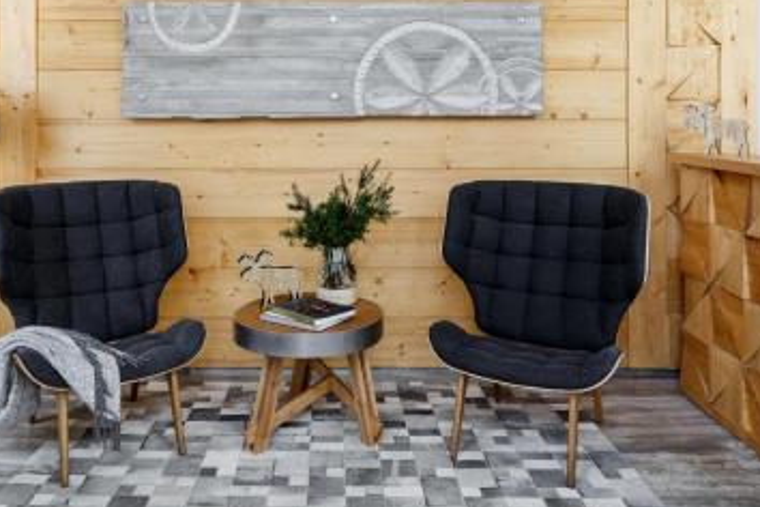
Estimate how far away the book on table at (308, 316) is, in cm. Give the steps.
Endpoints: (260, 316), (356, 308)
Real size ≈ 34.7 cm
Size in pixels = √((356 − 260)² + (316 − 308)²) = 96 px
Focal length ≈ 730 px
Depth = focal length × real size / size in pixels = 730 × 34.7 / 96 = 263.9 cm
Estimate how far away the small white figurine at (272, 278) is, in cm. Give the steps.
Endpoints: (238, 274), (300, 274)
Real size ≈ 23.5 cm
Size in pixels = 300 − 238 = 62 px
Depth = focal length × real size / size in pixels = 730 × 23.5 / 62 = 276.7 cm
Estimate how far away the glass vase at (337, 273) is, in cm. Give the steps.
Endpoints: (338, 247), (338, 305)
Real size ≈ 22.6 cm
Size in pixels = 305 − 247 = 58 px
Depth = focal length × real size / size in pixels = 730 × 22.6 / 58 = 284.4 cm
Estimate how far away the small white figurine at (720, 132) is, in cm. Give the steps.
Endpoints: (684, 127), (749, 127)
Real size ≈ 27.1 cm
Size in pixels = 749 − 684 = 65 px
Depth = focal length × real size / size in pixels = 730 × 27.1 / 65 = 304.4 cm
